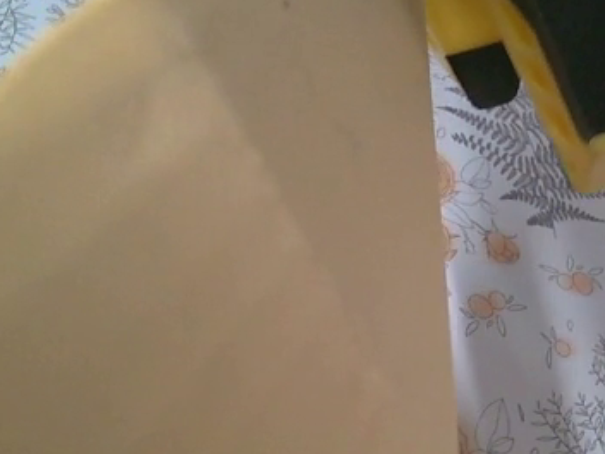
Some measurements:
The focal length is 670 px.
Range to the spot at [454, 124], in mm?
372
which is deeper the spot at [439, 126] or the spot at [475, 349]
spot at [439, 126]
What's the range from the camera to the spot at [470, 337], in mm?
286
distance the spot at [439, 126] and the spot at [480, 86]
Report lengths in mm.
157
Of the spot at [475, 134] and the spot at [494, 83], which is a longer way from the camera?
spot at [475, 134]
